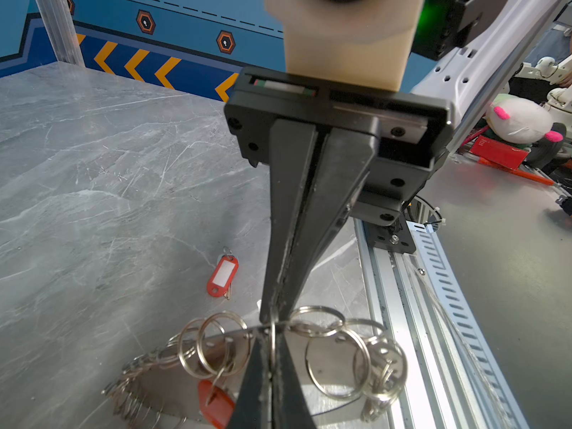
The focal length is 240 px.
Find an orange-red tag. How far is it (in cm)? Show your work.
Location: (227, 265)
Edges: (212, 295), (234, 256)
Size in the image = √((234 − 212)² + (295 − 256)²) = 45 px
Real size ≈ 4.7 cm
Distance = focal length × real size / size in the image = 240 × 4.7 / 45 = 25.1 cm
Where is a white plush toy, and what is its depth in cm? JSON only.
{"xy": [518, 119], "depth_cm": 53.0}
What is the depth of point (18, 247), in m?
0.24
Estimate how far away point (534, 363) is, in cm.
26.3
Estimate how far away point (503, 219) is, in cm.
45.3
